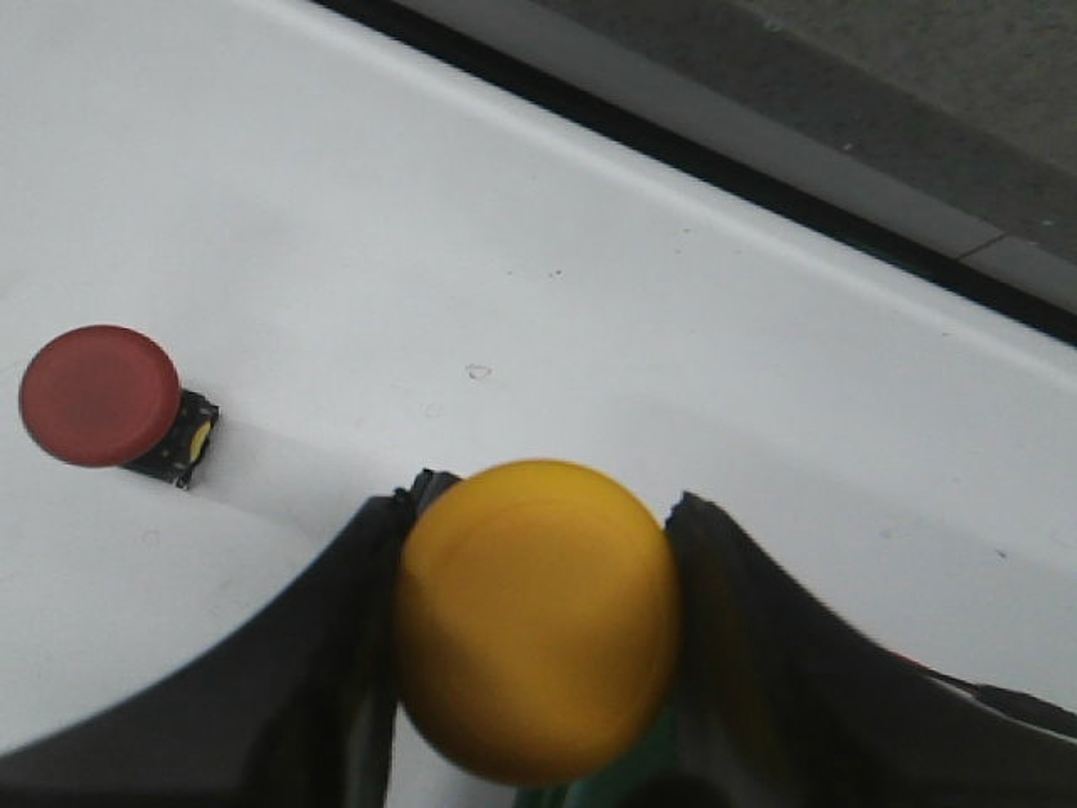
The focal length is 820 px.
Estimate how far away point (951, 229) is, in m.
0.35
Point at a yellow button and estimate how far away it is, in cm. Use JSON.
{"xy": [535, 620], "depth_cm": 10.3}
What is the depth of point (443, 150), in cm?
33.7
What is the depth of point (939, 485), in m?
0.35
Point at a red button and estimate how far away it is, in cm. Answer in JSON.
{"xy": [105, 401], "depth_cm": 21.8}
